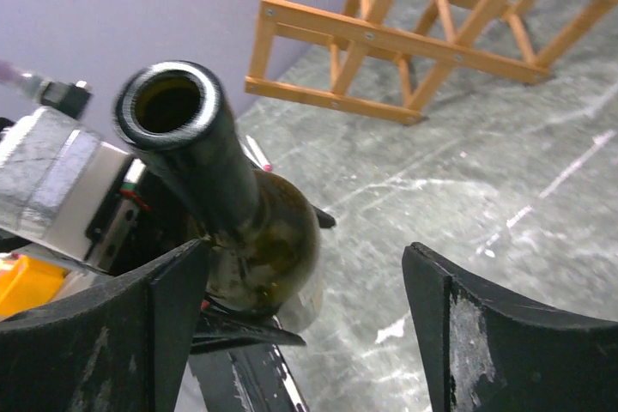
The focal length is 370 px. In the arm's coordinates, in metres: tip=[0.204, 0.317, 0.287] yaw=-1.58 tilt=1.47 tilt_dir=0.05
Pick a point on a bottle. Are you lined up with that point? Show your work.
Bottle: pixel (251, 210)
Spot straight below the gripper: (305, 251)
Offset right in the picture ≈ -0.016 m
Offset up in the picture ≈ 0.015 m
Picture right, in the arm's axes = (cos(yaw), sin(yaw)) = (cos(-1.58), sin(-1.58)) = (-0.009, -1.000)
Picture up, in the arm's axes = (-sin(yaw), cos(yaw)) = (1.000, -0.009)
Move = offset right * picture right + offset up * picture up = -0.016 * (-0.009, -1.000) + 0.015 * (1.000, -0.009) = (0.015, 0.016) m
Goal = tip + move = (0.204, 0.317) + (0.015, 0.016) = (0.219, 0.333) m
Length of the move = sqrt(0.015^2 + 0.016^2) = 0.022 m
Lined up (within 0.02 m)? 0.022 >= 0.02, so no
